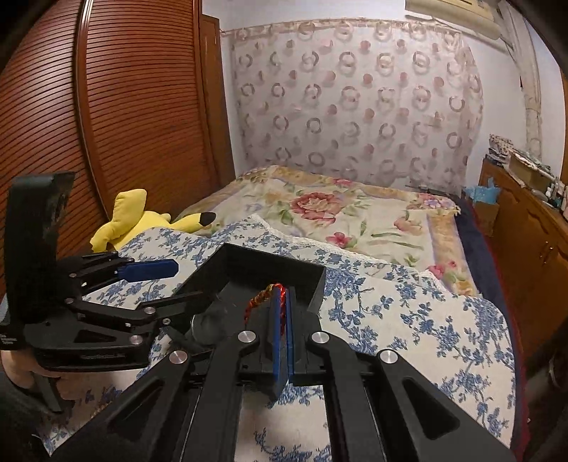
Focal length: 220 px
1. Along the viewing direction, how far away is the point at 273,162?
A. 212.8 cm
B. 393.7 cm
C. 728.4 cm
A
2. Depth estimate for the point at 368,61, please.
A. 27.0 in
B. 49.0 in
B
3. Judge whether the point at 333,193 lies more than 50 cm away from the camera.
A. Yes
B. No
A
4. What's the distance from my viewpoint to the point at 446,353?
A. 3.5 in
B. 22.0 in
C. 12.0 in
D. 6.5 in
D
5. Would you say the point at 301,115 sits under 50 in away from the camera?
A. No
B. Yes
A
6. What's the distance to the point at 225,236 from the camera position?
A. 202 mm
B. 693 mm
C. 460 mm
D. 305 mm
B
